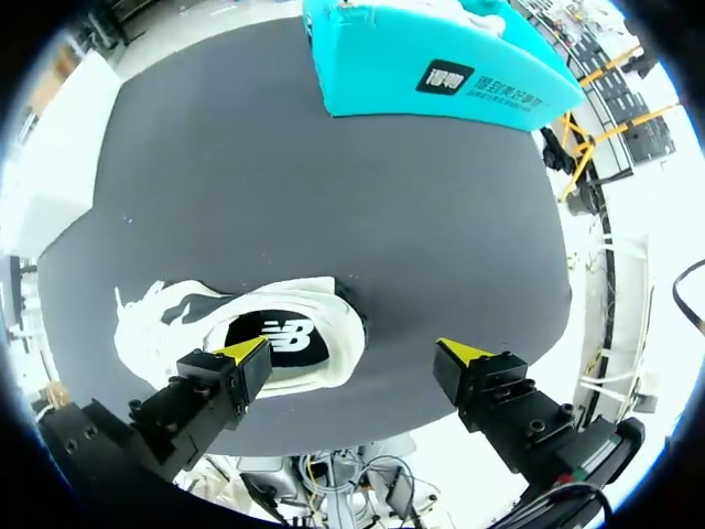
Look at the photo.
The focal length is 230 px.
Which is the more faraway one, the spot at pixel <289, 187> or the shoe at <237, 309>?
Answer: The spot at pixel <289, 187>, by depth.
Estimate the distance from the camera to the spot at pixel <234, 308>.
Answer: About 143 mm from the camera.
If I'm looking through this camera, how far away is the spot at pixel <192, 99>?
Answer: The depth is 214 mm.
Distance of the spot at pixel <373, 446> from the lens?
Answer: I'd say 734 mm.
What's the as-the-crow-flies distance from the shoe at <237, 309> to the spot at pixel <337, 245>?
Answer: Around 125 mm.
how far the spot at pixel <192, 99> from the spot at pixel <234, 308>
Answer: Roughly 314 mm in a straight line.
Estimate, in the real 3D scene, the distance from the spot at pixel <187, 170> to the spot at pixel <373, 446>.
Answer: Close to 1062 mm.
